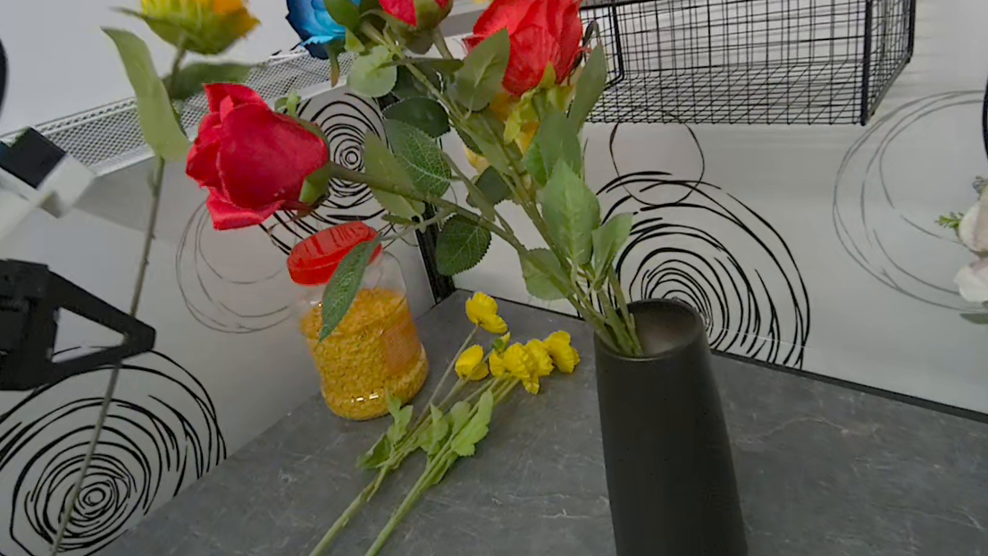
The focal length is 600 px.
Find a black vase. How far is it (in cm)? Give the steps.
Location: (664, 424)
Endpoints: (606, 469), (730, 453)
Apparent size = √((730 - 606)² + (469 - 453)²) = 125 px
True size ≈ 8.4 cm
Depth = focal length · true size / apparent size = 600 · 8.4 / 125 = 40.3 cm
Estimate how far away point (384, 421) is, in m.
0.724
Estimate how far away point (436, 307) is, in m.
0.944
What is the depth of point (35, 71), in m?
0.616
